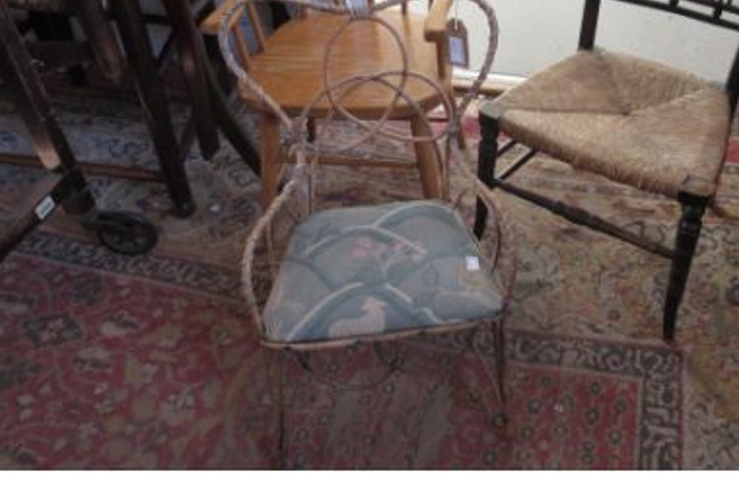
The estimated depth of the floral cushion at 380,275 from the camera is 1078 mm.
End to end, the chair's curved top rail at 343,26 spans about 378 mm.
